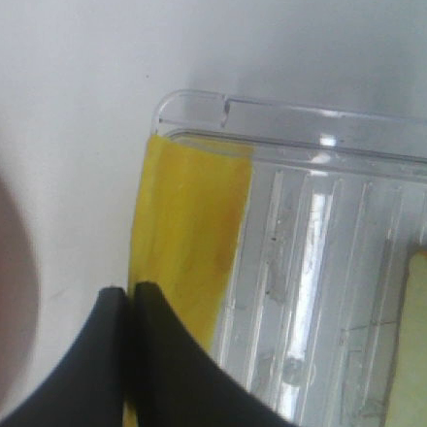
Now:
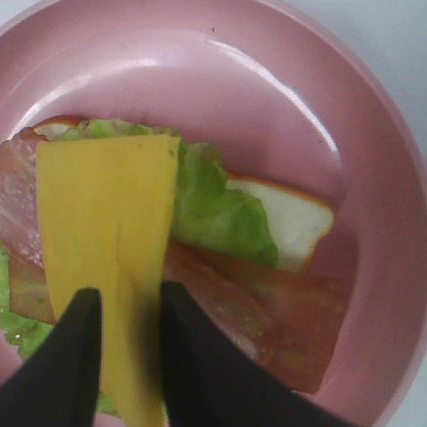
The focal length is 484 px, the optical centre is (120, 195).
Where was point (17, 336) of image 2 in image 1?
out of view
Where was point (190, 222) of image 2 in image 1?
out of view
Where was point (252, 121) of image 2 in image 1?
out of view
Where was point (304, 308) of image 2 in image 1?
out of view
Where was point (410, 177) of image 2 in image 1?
out of view
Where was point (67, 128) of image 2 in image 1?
out of view
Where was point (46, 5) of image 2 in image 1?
out of view
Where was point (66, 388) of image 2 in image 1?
on the gripper
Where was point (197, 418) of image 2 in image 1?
on the gripper
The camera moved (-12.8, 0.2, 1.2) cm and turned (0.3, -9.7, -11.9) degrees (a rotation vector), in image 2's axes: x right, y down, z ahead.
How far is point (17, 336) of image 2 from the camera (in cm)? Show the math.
Match in image 1: out of view, so can't triangulate
Estimated depth: about 20.1 cm
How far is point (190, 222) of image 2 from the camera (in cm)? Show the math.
Match in image 1: out of view, so can't triangulate
Estimated depth: about 18.1 cm
